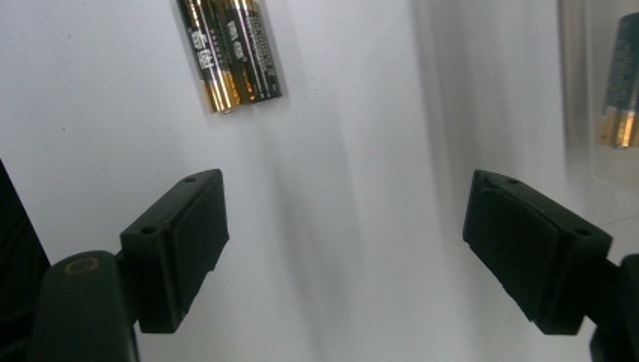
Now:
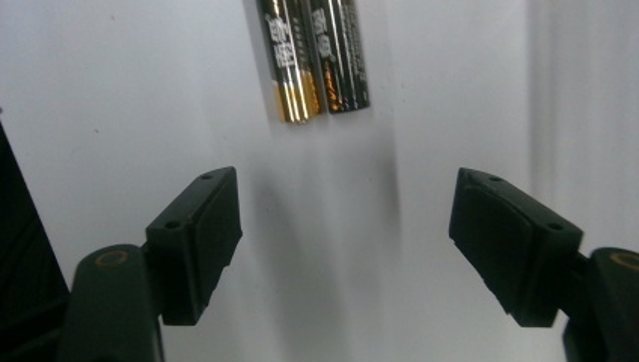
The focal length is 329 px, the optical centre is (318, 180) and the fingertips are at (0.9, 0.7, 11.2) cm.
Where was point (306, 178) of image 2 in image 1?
[242, 162]
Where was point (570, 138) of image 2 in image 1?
[460, 116]
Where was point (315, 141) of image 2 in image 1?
[245, 126]
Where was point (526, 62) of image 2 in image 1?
[415, 53]
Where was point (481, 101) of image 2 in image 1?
[381, 88]
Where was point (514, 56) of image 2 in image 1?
[405, 49]
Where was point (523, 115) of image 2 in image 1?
[418, 99]
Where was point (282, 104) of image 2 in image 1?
[209, 97]
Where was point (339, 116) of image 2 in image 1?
[260, 105]
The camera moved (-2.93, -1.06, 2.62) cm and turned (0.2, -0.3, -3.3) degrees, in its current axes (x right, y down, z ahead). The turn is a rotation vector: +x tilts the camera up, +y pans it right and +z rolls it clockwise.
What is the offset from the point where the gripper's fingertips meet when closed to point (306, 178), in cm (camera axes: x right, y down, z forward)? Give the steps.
Match in image 1: (242, 162)
Lens distortion: small
Corrected for the turn = (242, 162) rotated by (-0.2, 0.3, 3.3) degrees = (245, 159)
Disparity in x = 245 − 306 = -61 px
Pixels from centre = 245 − 318 = -73 px
Depth = (focal length × move right − pixels from centre × move ahead) ÷ disparity = (329 × (-2.93) − (-73) × 2.62) ÷ (-61) = (-963.97 − (-191.26)) ÷ (-61) = -772.71 ÷ (-61) = 12.7 cm
Right of the camera = (x − centre x) × depth ÷ focal length = (306 − 318) × 12.7 ÷ 329 = -0.5 cm
Down from the camera = (y − centre y) × depth ÷ focal length = (178 − 180) × 12.7 ÷ 329 = -0.1 cm
From the fingertips = (right, down, depth) − fingertips = (-0.5, -0.1, 12.7) − (0.9, 0.7, 11.2) = (-1.4, -0.8, 1.5) cm
Is that point where the fingertips would close? no
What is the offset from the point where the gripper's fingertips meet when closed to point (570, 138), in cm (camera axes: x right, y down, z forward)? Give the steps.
Match in image 1: (460, 116)
Lens distortion: small
Corrected for the turn = (460, 116) rotated by (-0.2, 0.3, 3.3) degrees = (465, 125)
Disparity in x = 465 − 570 = -105 px
Pixels from centre = 465 − 318 = 147 px
Depth = (focal length × move right − pixels from centre × move ahead) ÷ disparity = (329 × (-2.93) − 147 × 2.62) ÷ (-105) = (-963.97 − 385.14) ÷ (-105) = -1349.11 ÷ (-105) = 12.8 cm
Right of the camera = (x − centre x) × depth ÷ focal length = (570 − 318) × 12.8 ÷ 329 = 9.8 cm
Down from the camera = (y − centre y) × depth ÷ focal length = (138 − 180) × 12.8 ÷ 329 = -1.6 cm
From the fingertips = (right, down, depth) − fingertips = (9.8, -1.6, 12.8) − (0.9, 0.7, 11.2) = (8.9, -2.3, 1.6) cm
Is that point where the fingertips would close? no
